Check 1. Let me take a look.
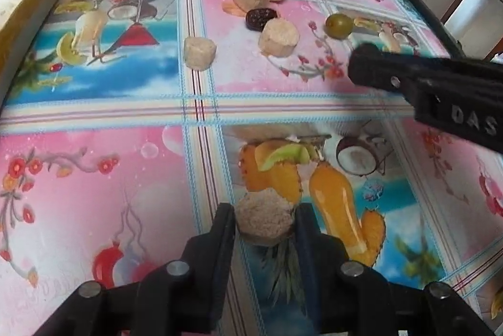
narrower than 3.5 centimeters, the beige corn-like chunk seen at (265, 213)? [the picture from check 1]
yes

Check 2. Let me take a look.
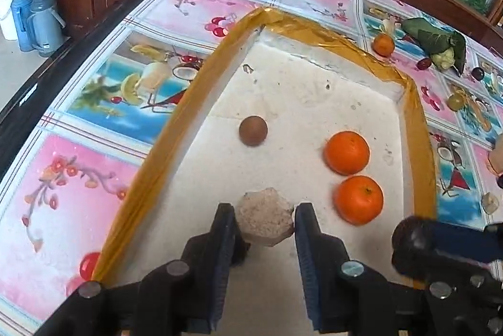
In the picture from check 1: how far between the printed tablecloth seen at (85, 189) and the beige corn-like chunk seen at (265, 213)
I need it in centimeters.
9.1 centimeters

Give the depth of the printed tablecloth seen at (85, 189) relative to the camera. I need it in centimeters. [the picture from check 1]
12.7 centimeters

